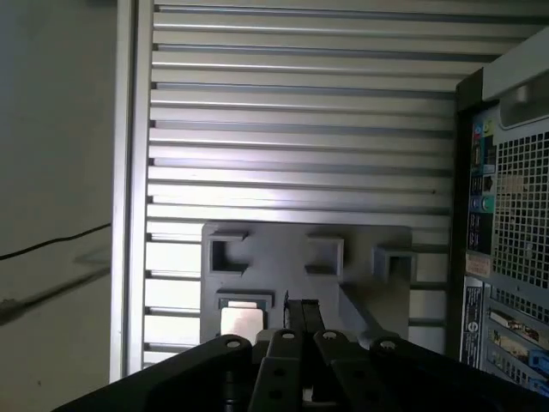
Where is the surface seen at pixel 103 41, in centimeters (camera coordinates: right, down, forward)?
(-61.0, -59.7, 119.0)

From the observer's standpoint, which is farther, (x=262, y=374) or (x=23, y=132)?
(x=23, y=132)

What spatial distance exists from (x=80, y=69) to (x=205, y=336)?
47.97 inches

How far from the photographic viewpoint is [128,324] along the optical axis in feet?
1.21

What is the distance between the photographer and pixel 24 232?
1.21 m

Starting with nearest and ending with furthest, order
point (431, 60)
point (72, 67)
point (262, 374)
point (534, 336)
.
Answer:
1. point (262, 374)
2. point (534, 336)
3. point (431, 60)
4. point (72, 67)

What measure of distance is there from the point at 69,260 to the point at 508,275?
4.368 ft

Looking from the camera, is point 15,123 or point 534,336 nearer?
point 534,336

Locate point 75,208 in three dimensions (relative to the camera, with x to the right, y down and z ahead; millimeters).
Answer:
(-717, -7, 1204)

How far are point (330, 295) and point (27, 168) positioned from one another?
1.29 m

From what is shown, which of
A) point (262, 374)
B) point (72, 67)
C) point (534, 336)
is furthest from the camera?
point (72, 67)

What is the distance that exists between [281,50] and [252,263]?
0.22m

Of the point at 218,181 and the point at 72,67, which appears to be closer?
the point at 218,181

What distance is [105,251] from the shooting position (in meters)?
1.21

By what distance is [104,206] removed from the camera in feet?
3.95

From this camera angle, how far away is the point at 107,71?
119.2 centimetres

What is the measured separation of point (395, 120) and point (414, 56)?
2.72 inches

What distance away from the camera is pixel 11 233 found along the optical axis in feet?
3.97

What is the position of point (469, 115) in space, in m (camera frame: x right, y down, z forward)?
(0.188, -0.092, 0.325)

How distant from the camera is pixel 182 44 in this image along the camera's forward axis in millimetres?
353

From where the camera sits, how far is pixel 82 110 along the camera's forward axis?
1196mm

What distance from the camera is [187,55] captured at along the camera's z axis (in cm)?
35.2

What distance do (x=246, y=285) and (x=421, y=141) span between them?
23.5cm
